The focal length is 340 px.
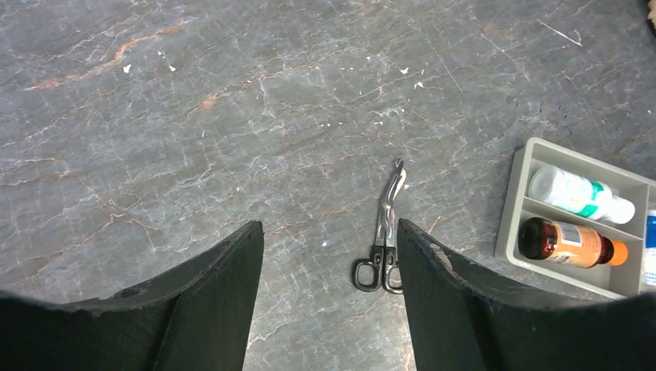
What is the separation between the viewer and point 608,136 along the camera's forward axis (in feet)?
1.372

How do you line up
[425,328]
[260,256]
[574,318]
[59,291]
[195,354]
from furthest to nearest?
[59,291] > [260,256] > [425,328] > [195,354] > [574,318]

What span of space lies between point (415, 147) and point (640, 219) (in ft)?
0.849

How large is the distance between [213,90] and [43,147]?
0.582 feet

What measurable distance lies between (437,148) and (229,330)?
0.337m

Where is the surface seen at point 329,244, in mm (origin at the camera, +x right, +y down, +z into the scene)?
(-4, 61, 349)

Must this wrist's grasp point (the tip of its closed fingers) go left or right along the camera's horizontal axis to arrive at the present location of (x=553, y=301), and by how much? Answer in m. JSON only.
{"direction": "right", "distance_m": 0.044}

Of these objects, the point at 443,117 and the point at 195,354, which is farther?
the point at 443,117

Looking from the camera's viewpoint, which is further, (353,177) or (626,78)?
(626,78)

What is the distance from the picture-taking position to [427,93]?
0.400m

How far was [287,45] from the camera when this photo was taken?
1.288 ft

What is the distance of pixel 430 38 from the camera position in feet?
1.371

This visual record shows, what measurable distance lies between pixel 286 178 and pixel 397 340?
0.202 metres

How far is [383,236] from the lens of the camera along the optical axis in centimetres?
35.5

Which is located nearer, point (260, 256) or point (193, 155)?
point (260, 256)

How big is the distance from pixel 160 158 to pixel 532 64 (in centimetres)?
46.3

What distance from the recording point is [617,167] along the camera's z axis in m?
0.410

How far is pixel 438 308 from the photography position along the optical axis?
0.299 ft

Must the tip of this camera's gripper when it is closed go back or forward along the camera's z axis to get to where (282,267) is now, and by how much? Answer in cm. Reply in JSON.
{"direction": "forward", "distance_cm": 18.9}

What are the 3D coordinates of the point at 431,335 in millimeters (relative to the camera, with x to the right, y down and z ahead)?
(29, 44, 97)

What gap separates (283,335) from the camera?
0.325m

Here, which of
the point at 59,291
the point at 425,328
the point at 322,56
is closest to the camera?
the point at 425,328

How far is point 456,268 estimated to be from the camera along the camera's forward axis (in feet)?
0.297

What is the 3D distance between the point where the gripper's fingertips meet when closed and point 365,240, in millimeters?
211

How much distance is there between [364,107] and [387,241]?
15.5 centimetres

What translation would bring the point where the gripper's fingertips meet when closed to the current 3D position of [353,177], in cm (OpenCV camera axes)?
(2.5, -2.9, 21.8)

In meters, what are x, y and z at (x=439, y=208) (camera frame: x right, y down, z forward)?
(0.118, 0.024, 0.371)
